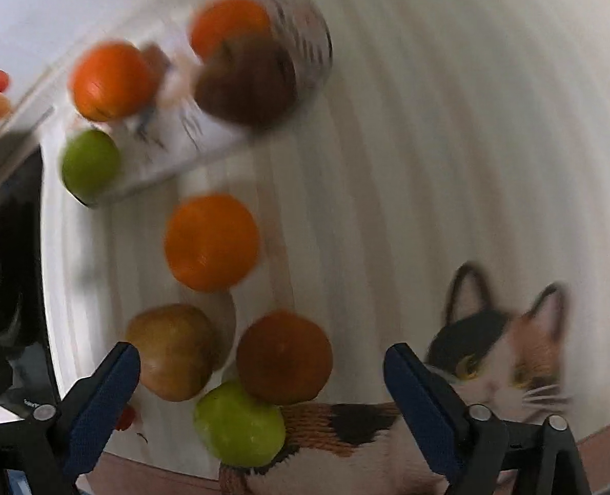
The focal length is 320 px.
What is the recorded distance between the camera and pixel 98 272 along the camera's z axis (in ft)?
0.846

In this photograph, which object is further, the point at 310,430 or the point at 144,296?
the point at 144,296

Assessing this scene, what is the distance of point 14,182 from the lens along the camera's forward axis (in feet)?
1.093

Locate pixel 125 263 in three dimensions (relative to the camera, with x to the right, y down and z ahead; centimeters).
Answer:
(-15.7, 1.4, 24.7)

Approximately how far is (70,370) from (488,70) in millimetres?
489

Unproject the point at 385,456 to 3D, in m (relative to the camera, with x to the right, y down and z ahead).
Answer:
(0.060, 0.140, 0.177)

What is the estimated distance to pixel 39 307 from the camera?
28.3cm

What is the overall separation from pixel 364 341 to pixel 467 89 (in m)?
0.187

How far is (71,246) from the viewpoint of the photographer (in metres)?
0.274

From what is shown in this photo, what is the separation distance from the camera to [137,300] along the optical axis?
0.240 meters

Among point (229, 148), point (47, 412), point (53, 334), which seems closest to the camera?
point (47, 412)

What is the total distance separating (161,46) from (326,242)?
0.801ft

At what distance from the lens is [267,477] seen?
19.7 centimetres

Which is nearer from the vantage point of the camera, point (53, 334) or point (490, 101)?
point (490, 101)

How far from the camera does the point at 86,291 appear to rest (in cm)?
26.2

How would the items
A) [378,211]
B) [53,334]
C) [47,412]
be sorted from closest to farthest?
[47,412], [378,211], [53,334]

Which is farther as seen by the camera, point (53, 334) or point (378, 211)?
point (53, 334)

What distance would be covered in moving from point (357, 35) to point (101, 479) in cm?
53.3

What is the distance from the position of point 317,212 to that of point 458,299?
0.106m

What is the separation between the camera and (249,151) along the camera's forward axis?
0.222 metres

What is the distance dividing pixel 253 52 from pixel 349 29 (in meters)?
0.106

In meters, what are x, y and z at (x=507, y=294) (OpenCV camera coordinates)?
(0.129, 0.027, 0.168)

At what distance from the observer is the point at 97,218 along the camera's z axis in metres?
0.264
